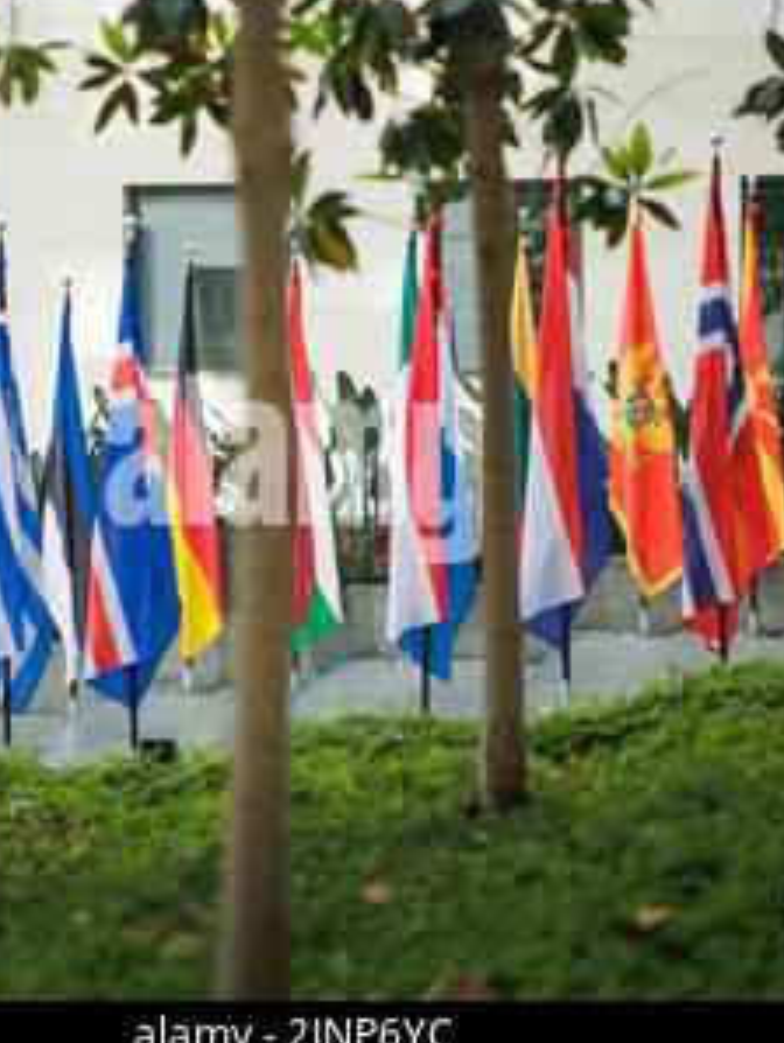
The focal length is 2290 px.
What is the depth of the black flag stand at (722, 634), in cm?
1167.2
